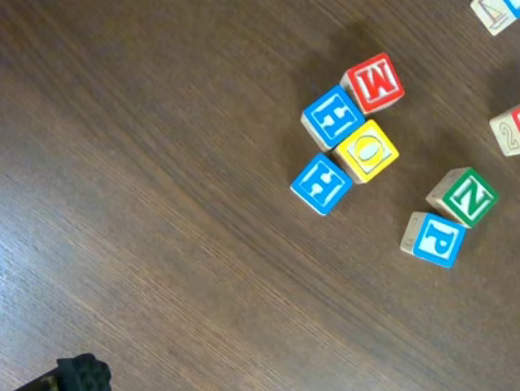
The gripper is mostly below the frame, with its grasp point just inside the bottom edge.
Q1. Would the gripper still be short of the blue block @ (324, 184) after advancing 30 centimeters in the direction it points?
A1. No.

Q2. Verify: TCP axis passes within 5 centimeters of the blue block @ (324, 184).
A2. Yes.

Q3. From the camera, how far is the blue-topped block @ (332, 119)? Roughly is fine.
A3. 27 centimeters.

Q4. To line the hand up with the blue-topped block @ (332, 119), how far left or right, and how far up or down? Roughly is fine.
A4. Right: 1 centimeter, up: 2 centimeters.

